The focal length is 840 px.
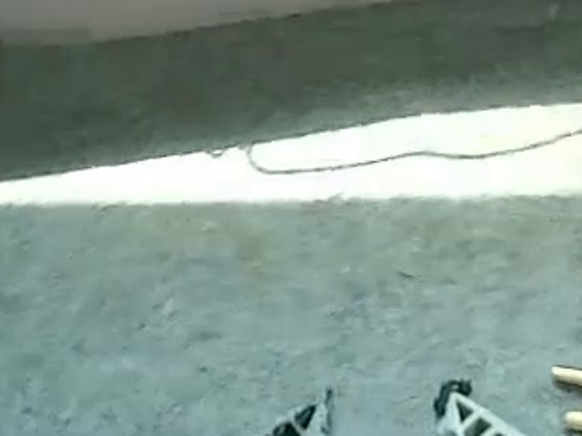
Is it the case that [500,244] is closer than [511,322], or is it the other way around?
[511,322]

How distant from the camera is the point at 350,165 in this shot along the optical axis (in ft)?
1.268

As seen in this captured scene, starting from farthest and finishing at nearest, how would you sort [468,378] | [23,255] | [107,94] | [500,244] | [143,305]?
1. [107,94]
2. [23,255]
3. [143,305]
4. [500,244]
5. [468,378]

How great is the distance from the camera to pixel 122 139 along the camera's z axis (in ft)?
1.520

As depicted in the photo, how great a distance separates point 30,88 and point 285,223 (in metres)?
0.239

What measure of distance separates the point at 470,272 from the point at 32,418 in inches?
7.04

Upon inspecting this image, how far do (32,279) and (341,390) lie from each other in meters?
0.174

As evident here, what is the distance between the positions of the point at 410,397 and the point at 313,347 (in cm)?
4.7

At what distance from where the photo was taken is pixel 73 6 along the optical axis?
1.807 ft

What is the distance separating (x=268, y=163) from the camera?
1.338 ft

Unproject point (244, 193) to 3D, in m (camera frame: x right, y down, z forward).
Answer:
(-0.022, -0.011, 0.396)

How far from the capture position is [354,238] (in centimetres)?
35.0

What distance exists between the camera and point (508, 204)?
0.336 m

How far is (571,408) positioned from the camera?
259 mm

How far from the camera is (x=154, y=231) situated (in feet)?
1.300

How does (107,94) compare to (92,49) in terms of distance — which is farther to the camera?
(92,49)

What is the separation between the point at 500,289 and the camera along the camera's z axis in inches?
12.01

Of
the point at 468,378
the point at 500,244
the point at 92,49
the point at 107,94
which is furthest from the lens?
the point at 92,49

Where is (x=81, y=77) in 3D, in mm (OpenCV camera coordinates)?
(-125, -83, 527)

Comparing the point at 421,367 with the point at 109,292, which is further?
the point at 109,292

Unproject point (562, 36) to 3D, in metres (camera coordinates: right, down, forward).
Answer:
(0.132, -0.088, 0.410)

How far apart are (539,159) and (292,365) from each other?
0.447 ft

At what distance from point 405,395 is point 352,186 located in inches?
4.68
